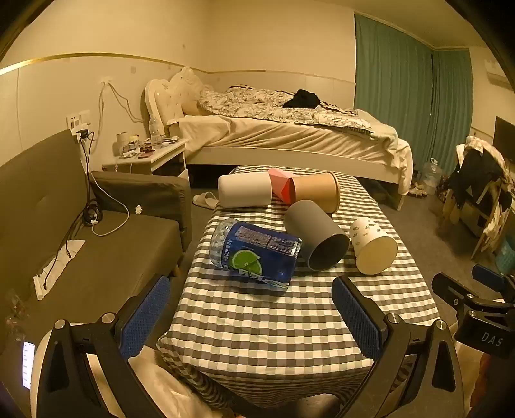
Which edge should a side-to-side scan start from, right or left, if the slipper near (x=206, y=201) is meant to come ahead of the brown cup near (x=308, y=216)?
left

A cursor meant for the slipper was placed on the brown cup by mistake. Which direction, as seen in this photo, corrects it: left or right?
left

